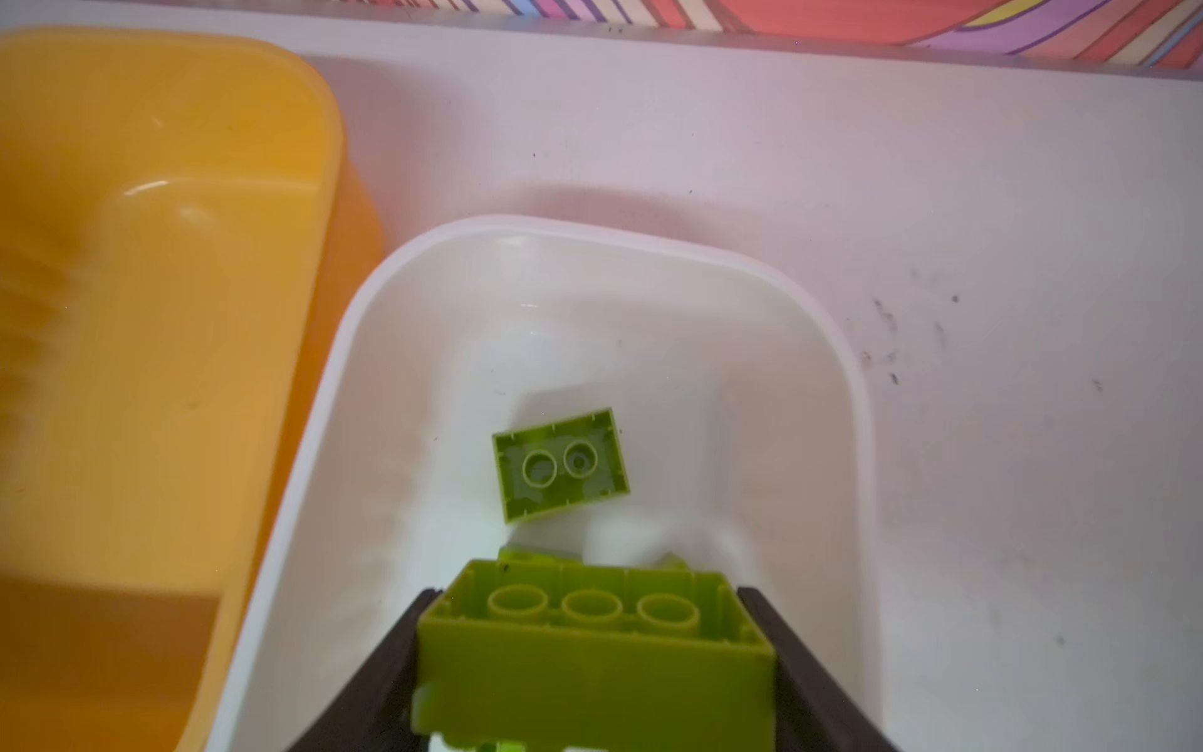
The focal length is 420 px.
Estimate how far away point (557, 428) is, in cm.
16.2
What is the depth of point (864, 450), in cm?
12.3
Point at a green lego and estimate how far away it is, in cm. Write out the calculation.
Pixel: (549, 664)
Endpoints: (418, 653), (775, 661)
Apparent size = √((775 - 418)² + (661 - 653)²) = 357 px
Actual size ≈ 5.8 cm
Distance from the camera = focal length · actual size / apparent size = 420 · 5.8 / 357 = 6.8 cm
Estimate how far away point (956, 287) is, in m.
0.21
